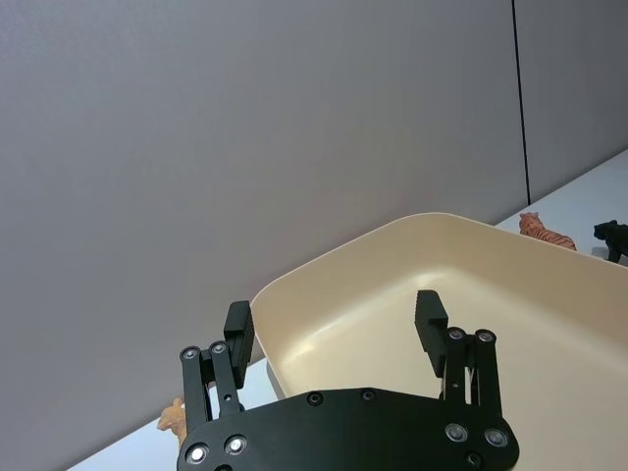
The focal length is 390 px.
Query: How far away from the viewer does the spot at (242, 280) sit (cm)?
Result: 39
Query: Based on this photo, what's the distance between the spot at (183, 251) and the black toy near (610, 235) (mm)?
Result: 411
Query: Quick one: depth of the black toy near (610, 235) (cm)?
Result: 38
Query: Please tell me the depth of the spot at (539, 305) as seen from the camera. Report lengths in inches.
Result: 14
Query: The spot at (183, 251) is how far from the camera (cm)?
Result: 35
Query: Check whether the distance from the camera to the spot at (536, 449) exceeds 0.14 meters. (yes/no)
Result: yes
